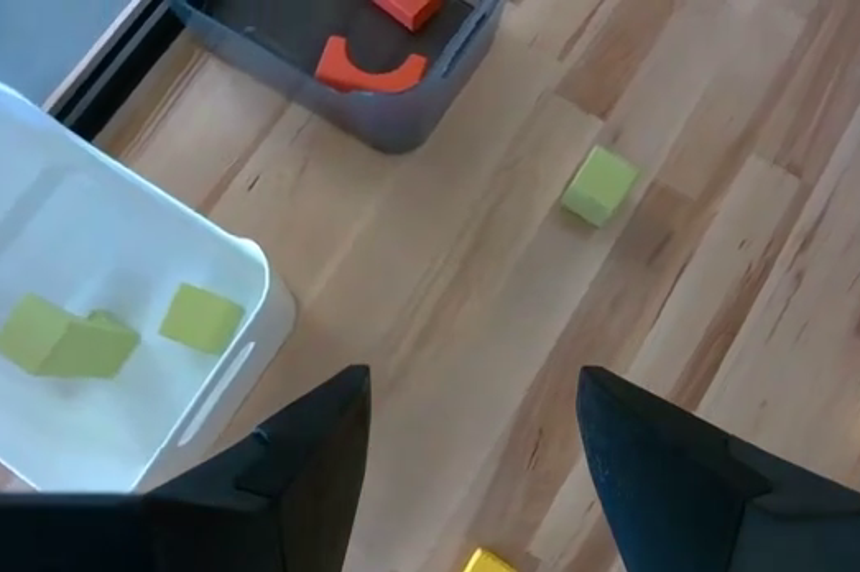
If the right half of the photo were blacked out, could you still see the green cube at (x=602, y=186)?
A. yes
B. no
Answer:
B. no
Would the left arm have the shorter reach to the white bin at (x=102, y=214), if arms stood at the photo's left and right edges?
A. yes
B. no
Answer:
A. yes
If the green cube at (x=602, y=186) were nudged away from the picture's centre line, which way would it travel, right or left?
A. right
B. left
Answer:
A. right
